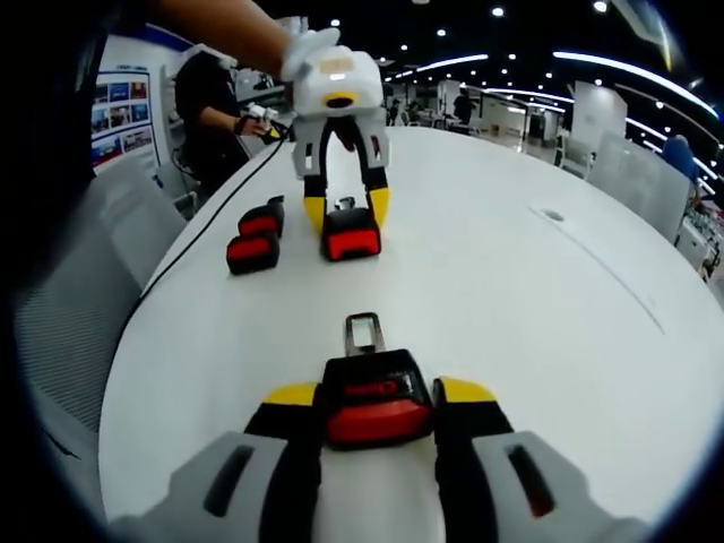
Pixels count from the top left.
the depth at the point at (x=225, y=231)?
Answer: 294 mm.
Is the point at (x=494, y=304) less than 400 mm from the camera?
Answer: Yes.
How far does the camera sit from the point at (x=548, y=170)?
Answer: 597 mm.
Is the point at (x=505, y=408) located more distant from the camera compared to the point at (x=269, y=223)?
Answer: No.
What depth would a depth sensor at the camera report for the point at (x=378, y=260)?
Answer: 220 mm.
